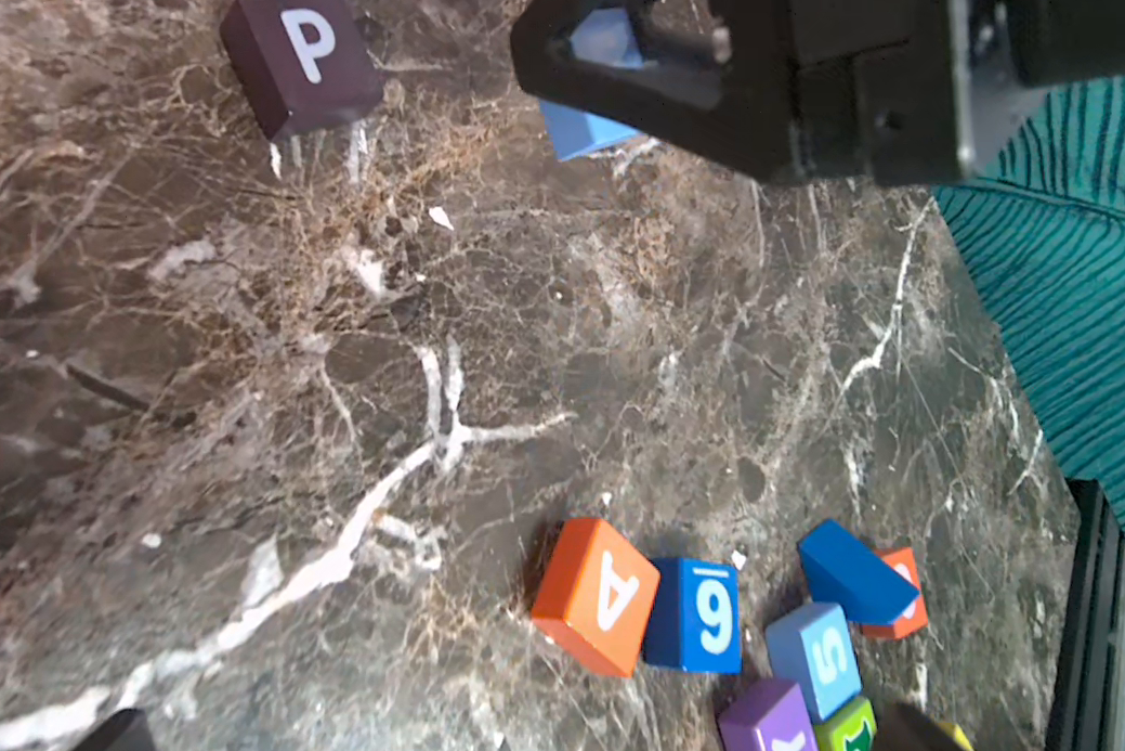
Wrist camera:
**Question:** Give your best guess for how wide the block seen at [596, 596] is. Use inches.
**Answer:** 1.3

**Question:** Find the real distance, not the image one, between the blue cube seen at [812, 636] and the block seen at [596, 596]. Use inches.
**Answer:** 4.1

